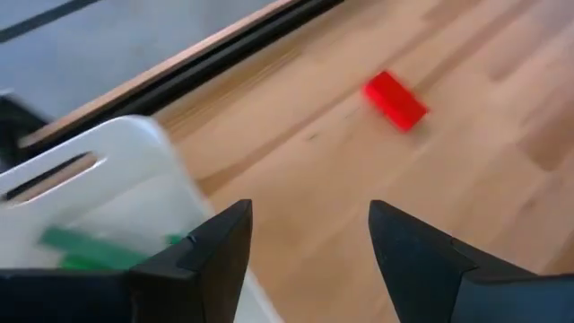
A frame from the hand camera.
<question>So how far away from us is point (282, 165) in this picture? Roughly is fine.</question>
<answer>The depth is 26 cm.</answer>
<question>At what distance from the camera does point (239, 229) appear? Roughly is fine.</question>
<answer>8 cm or so.</answer>
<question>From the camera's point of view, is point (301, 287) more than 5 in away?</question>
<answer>yes</answer>
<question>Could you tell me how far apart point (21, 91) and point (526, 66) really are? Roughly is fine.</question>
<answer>About 166 cm.</answer>
